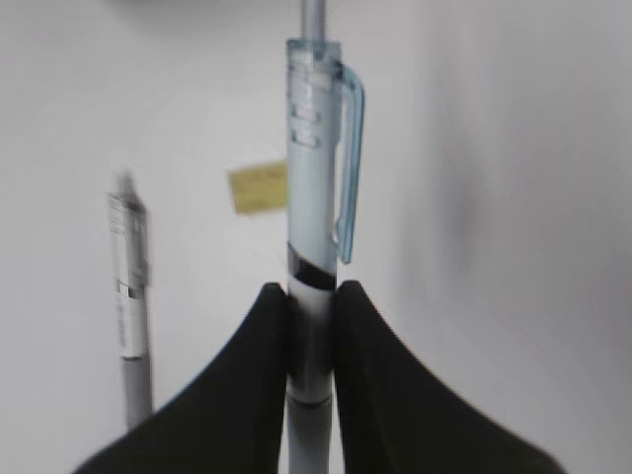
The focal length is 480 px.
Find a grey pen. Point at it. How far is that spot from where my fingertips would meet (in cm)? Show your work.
Where the fingertips would meet: pixel (313, 320), depth ≈ 12.1 cm
Grey pen: pixel (128, 214), depth ≈ 24.5 cm
Forward = object depth − fingertip depth = 24.5 − 12.1 = 12.4 cm
Right of the fingertips ≈ -9.4 cm
Down from the fingertips ≈ -2.7 cm
Distance = √(forward² + right² + down²) = √(12.4² + (-9.4)² + (-2.7)²) = 15.8 cm
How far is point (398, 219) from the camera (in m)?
0.232
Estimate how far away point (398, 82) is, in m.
0.224
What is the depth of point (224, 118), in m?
0.238
